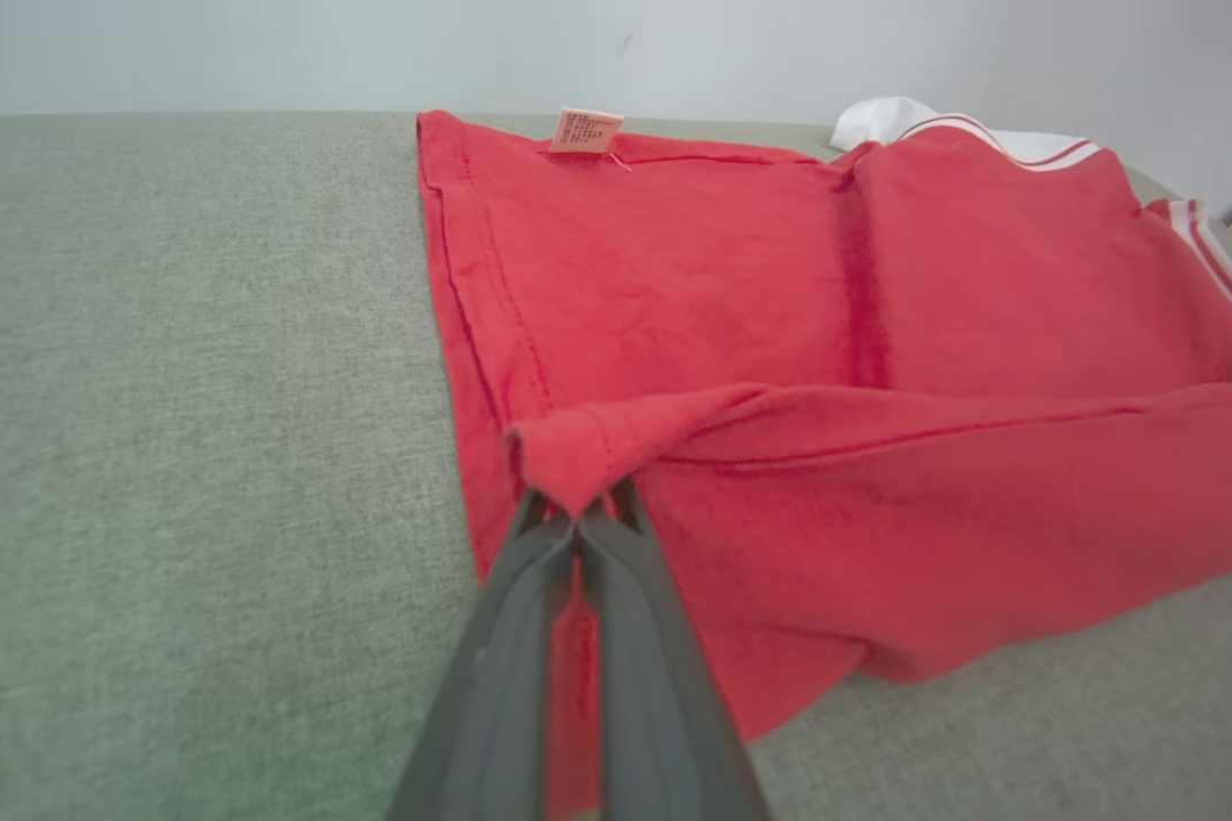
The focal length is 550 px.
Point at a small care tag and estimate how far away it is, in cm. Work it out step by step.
Position in the image: (586, 128)
Edge pixels: (555, 130), (614, 139)
Size in pixels = sqrt((614 - 555)^2 + (139 - 130)^2) = 60 px
Real size: about 2.8 cm
Depth = focal length * real size / size in pixels = 550 * 2.8 / 60 = 25.7 cm
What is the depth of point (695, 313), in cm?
19.2
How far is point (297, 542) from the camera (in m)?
0.121
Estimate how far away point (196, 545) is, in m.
0.117
